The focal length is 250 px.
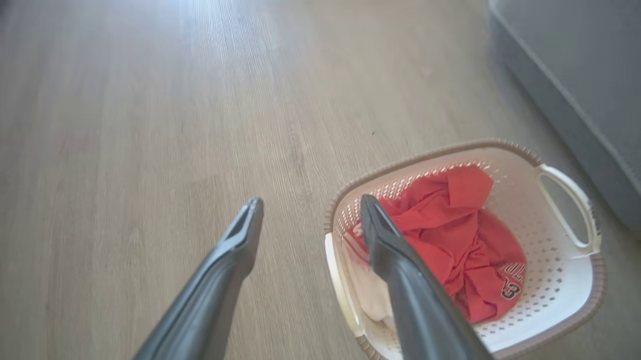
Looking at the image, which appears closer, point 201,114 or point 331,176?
point 331,176

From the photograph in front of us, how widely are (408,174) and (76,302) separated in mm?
692

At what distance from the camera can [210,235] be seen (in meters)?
0.495

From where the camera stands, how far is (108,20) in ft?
2.715

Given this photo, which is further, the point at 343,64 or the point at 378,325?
the point at 343,64

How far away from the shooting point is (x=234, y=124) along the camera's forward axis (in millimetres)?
592

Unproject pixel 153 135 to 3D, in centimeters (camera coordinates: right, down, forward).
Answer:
(-41.5, -9.0, 60.8)

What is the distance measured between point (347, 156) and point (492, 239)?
0.962 ft

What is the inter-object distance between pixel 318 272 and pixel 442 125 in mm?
397

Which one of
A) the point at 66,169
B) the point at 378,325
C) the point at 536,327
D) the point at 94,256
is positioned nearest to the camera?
the point at 536,327

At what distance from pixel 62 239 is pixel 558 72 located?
3.385 ft

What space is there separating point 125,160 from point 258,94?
0.366 metres

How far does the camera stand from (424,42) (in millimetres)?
620

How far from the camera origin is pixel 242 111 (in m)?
0.605

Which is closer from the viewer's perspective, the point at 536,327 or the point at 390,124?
the point at 536,327

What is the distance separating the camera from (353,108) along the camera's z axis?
568 millimetres

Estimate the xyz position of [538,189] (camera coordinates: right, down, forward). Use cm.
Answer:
(28.9, 2.4, 31.2)

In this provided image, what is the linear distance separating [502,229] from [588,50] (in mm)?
286

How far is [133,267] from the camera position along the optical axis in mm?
488

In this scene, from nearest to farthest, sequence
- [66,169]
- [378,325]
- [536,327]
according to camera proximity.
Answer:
[536,327], [378,325], [66,169]

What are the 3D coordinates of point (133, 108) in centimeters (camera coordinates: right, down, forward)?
(-50.4, -17.1, 65.2)

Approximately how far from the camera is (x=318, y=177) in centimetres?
51.5

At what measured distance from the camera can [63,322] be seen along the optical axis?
460 millimetres
